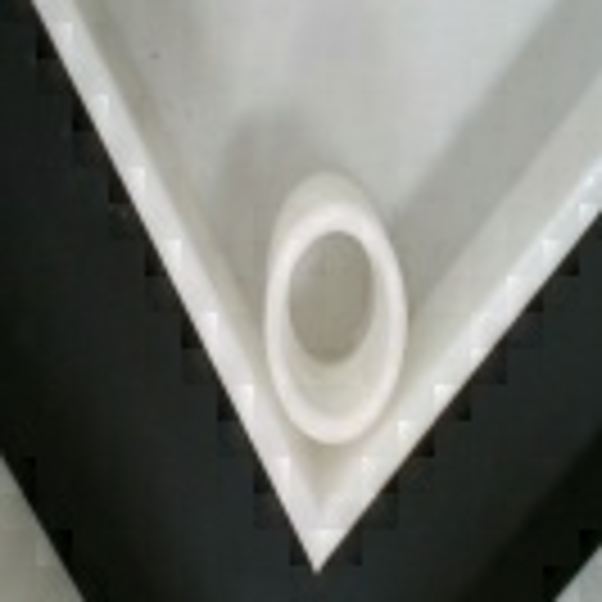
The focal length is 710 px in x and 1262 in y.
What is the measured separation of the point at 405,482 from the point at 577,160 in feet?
0.22

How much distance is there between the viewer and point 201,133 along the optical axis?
0.604 ft

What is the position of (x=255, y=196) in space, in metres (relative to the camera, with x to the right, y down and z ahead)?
(-0.012, -0.015, 0.187)

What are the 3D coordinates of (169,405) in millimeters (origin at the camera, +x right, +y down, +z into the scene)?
(-36, 16, 193)

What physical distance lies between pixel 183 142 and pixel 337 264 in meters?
0.04

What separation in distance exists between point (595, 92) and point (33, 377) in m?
0.15

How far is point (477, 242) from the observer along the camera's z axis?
7.44 inches

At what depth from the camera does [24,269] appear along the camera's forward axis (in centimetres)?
18.6

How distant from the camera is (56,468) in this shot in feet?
0.64

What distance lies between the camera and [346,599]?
205 mm

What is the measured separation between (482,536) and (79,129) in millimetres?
126

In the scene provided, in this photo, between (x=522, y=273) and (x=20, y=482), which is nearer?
(x=522, y=273)

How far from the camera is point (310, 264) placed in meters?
0.19

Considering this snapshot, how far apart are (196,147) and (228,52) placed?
1.6 centimetres

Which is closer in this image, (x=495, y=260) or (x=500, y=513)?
(x=495, y=260)

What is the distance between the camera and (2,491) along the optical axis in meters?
0.18

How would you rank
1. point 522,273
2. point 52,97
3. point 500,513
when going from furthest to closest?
point 500,513
point 52,97
point 522,273

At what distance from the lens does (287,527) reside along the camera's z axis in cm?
20.0

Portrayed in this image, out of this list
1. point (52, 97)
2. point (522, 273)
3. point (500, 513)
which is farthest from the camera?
point (500, 513)

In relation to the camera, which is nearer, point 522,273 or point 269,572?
point 522,273

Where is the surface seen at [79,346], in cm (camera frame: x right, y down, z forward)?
(-5.9, 0.7, 19.0)

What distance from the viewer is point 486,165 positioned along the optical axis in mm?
189

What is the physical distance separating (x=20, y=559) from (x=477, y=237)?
0.413 ft
